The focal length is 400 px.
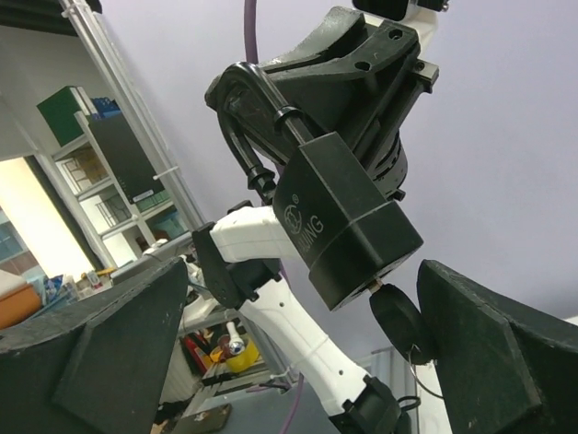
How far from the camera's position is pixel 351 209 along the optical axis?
0.120 meters

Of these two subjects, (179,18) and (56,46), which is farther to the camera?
(56,46)

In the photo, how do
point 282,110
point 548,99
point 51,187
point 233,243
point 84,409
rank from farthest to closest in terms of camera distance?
point 51,187, point 548,99, point 233,243, point 282,110, point 84,409

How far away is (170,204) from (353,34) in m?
2.892

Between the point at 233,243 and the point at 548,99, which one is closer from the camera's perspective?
the point at 233,243

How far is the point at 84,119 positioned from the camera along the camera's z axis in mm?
2603

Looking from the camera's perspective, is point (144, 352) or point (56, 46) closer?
point (144, 352)

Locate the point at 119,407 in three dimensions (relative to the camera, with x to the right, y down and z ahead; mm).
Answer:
(-41, 46, 97)

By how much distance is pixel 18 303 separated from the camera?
229.5 cm

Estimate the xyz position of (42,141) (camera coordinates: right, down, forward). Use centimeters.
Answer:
(-184.7, -56.8, 308.2)

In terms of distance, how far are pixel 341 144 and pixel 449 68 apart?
1.992 feet

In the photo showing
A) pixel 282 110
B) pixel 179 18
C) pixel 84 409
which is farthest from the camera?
pixel 179 18

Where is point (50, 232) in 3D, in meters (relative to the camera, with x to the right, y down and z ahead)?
(-1.815, 0.120, 3.123)

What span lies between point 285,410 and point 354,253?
2.611ft

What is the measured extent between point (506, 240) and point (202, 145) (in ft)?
1.946

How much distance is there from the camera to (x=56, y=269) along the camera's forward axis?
10.128ft

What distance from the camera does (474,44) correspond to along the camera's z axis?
621 mm

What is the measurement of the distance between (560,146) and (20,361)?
30.13 inches

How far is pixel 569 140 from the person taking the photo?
627 mm

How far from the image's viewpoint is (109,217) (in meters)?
2.983

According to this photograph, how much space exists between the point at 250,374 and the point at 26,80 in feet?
9.890

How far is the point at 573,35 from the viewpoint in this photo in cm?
58.2

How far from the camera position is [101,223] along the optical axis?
117.76 inches
